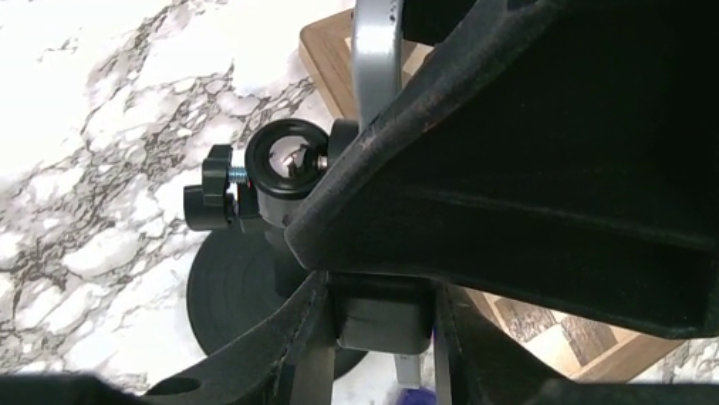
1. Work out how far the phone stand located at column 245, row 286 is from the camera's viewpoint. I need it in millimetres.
About 313 millimeters.
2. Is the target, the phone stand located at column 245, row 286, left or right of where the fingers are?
Left.
